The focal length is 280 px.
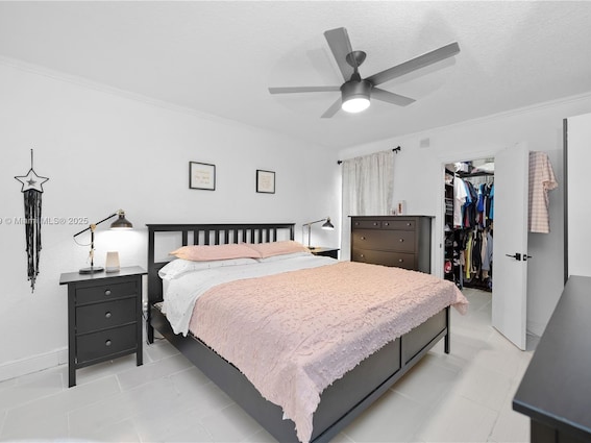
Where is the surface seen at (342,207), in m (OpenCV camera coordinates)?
(0.87, -0.26, 5.26)

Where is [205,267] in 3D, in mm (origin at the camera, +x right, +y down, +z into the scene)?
(-914, 465, 2788)

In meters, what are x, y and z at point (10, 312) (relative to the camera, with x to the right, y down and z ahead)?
(-2.38, 0.76, 2.24)

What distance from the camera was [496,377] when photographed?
2.32 meters

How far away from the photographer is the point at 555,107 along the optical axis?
314cm

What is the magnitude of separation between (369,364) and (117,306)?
6.82 ft

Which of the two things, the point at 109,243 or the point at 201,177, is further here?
the point at 201,177

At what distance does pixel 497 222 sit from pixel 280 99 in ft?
9.49

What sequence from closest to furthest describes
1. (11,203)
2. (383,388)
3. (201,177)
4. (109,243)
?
(383,388) < (11,203) < (109,243) < (201,177)

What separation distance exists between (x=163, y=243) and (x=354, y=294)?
2225 millimetres

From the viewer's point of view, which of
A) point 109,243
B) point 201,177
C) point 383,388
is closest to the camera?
point 383,388

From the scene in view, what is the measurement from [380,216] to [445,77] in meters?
2.09

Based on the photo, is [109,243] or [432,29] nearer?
[432,29]

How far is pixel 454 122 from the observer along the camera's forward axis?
3801 mm

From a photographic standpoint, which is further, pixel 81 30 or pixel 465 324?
pixel 465 324

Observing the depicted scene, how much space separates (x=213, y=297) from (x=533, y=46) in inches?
119

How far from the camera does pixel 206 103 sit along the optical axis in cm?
312

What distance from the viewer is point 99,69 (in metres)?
2.37

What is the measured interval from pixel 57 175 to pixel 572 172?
4.48 m

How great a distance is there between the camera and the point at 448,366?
249cm

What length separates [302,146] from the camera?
15.1 ft

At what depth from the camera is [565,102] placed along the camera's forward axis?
3.07 m

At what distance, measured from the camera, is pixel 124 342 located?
2.36m
